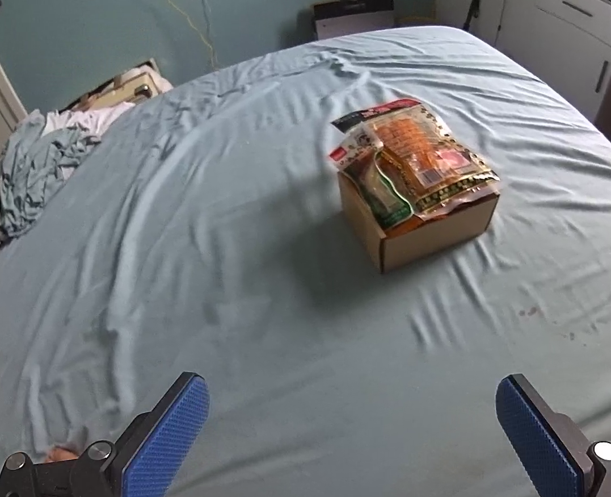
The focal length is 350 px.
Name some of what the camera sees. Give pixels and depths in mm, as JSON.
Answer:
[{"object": "small cardboard box", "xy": [432, 233], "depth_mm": 396}, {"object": "green-and-white packet", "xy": [378, 182], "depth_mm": 405}, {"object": "blue-sheeted bed", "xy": [244, 284], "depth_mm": 459}, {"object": "large orange packet", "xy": [429, 156], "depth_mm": 386}]

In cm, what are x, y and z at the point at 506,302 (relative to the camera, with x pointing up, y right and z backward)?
(-6.5, 24.8, -37.9)

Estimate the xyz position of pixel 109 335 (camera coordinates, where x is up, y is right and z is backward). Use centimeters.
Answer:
(-11.9, -29.1, -44.4)

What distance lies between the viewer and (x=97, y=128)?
2.800 ft

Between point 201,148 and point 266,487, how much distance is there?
60.3 cm

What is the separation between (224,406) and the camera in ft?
1.20

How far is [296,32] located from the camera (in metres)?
1.58

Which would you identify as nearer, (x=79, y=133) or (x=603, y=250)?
(x=603, y=250)

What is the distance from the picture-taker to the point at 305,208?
0.52 metres

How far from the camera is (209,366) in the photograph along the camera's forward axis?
398 mm

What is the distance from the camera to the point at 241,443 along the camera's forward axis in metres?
0.34

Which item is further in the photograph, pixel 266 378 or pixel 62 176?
pixel 62 176

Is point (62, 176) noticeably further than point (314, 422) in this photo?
Yes

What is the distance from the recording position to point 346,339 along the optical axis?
39.2 centimetres

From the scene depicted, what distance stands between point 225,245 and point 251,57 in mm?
1516

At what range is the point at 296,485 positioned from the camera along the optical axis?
302mm

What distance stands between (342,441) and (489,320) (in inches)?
8.74

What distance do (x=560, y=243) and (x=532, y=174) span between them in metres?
0.14
